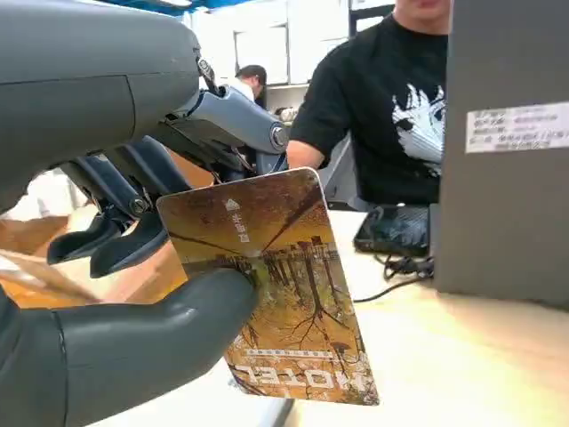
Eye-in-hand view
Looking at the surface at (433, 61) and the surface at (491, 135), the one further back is the surface at (433, 61).
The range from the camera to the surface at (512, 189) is 28.5 cm.
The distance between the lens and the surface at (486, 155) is 27.8 cm.
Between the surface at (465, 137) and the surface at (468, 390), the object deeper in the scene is the surface at (465, 137).
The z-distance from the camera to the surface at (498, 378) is 24.8 cm.
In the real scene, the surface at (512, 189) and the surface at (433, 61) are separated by 54.4 cm, point to point.
